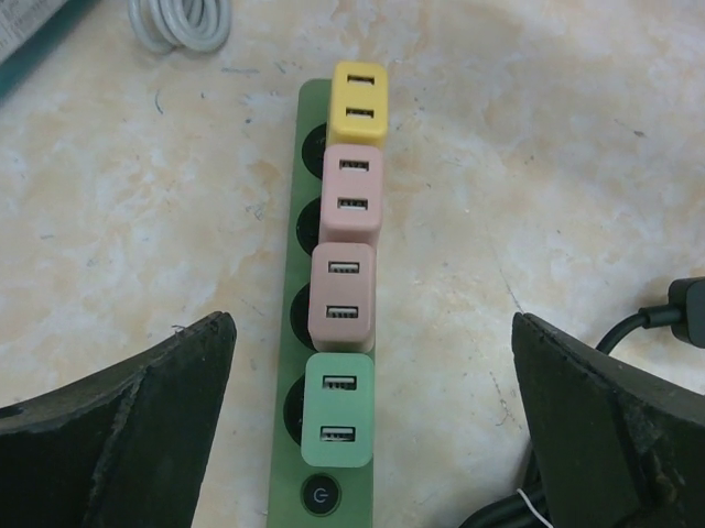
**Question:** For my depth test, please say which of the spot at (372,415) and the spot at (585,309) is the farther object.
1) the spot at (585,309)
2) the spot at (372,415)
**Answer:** 1)

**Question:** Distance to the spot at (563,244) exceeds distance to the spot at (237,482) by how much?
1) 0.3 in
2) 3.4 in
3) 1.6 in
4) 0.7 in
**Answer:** 3)

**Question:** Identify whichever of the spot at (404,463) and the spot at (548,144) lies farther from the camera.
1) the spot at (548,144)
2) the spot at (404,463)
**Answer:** 1)

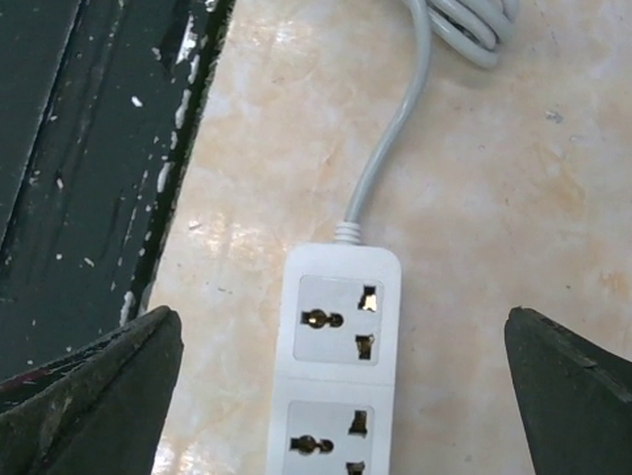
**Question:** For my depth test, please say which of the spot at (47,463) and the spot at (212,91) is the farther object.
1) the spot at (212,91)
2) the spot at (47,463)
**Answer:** 1)

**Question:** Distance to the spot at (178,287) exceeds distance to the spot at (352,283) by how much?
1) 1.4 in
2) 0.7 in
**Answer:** 1)

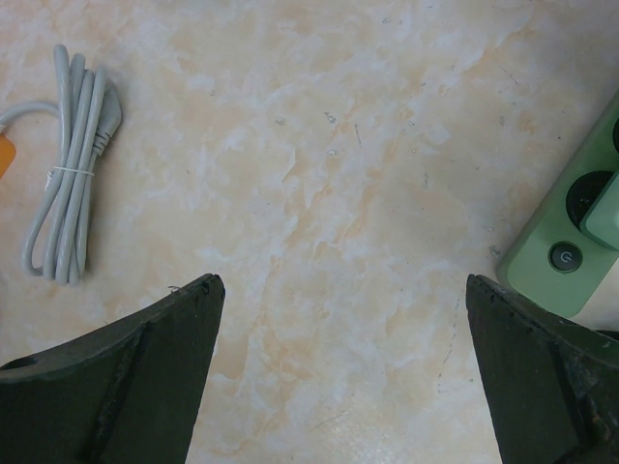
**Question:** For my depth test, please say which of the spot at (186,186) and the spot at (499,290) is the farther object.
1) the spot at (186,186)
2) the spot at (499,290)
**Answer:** 1)

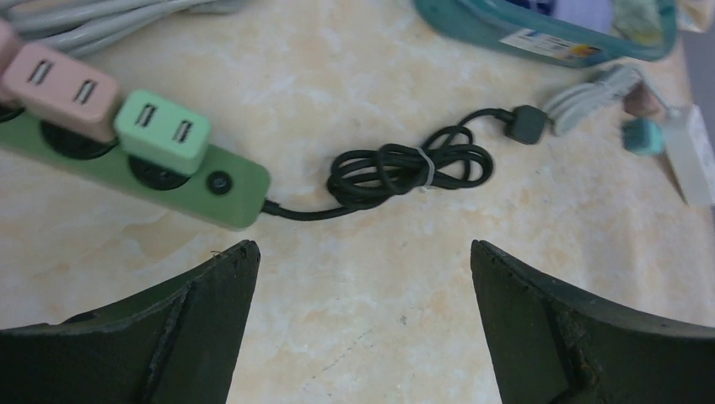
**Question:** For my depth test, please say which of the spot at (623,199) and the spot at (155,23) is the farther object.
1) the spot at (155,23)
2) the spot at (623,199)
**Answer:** 2)

